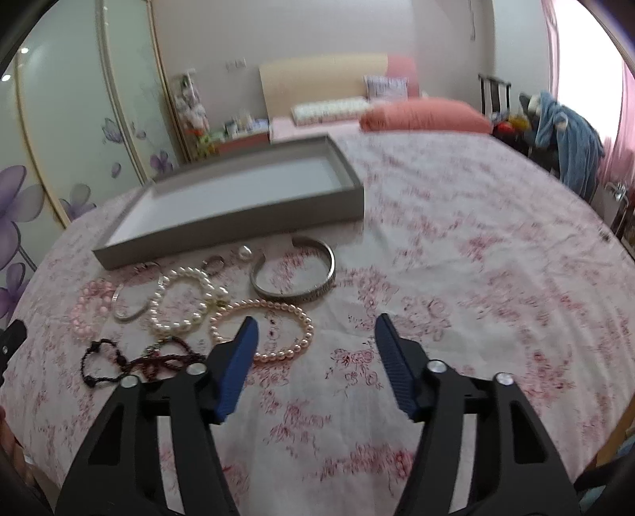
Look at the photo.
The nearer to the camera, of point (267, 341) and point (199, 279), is point (267, 341).
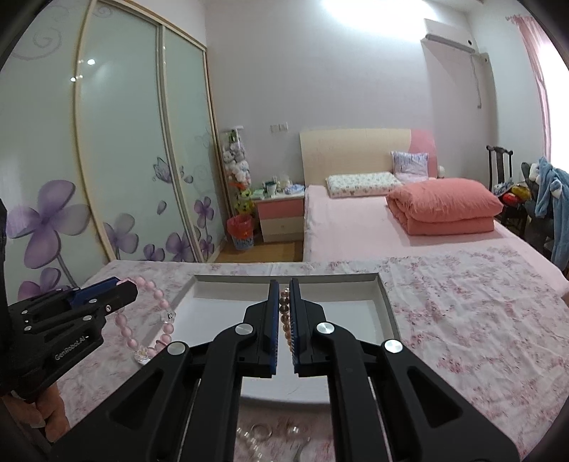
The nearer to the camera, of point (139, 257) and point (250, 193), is point (139, 257).
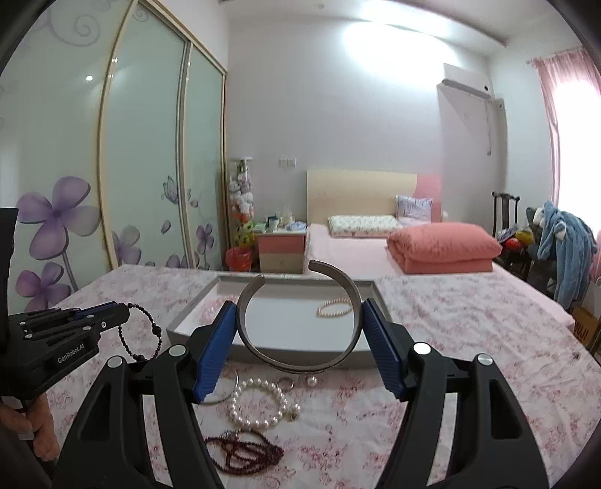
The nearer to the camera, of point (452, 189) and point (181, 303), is point (181, 303).
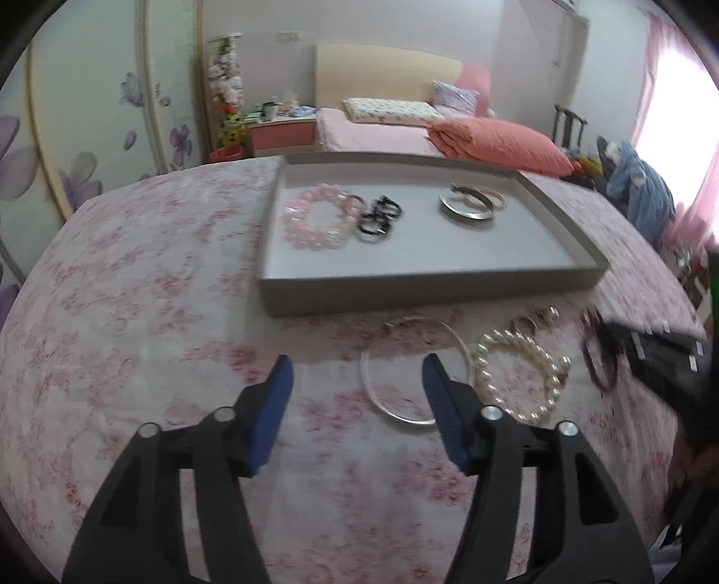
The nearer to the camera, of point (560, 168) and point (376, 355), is point (376, 355).
